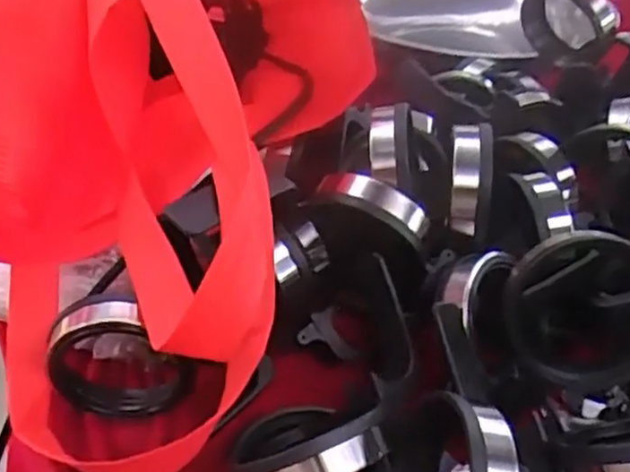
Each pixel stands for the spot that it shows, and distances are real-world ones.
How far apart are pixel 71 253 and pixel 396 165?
179 mm

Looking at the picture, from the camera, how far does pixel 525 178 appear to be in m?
0.403

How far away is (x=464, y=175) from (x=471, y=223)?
25 mm

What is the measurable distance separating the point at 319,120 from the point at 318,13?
112 millimetres

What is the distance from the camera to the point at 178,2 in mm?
330

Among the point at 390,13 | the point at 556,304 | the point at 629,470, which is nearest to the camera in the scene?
the point at 629,470

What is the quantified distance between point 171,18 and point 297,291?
145 millimetres

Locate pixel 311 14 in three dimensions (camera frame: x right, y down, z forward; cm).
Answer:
(-0.3, -14.3, 47.1)

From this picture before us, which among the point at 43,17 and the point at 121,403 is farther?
the point at 43,17

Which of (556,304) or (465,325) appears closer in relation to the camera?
(465,325)

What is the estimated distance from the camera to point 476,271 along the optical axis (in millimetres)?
353

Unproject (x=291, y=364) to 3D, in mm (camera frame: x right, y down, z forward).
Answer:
(-13, 71, 390)

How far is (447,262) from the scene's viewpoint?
1.236ft

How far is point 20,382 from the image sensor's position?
33.6 centimetres

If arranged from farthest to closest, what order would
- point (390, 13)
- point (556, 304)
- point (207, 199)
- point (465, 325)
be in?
point (390, 13) > point (556, 304) > point (465, 325) > point (207, 199)

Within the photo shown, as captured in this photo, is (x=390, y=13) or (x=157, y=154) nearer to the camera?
(x=157, y=154)

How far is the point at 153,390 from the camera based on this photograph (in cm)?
36.1

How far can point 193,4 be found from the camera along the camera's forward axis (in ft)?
1.068

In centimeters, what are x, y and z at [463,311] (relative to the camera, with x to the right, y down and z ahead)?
(7.2, 3.7, 35.3)

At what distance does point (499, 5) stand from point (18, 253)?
0.573m

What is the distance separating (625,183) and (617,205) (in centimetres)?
1.5

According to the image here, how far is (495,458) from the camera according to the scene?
26.9 cm

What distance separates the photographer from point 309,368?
1.286 feet
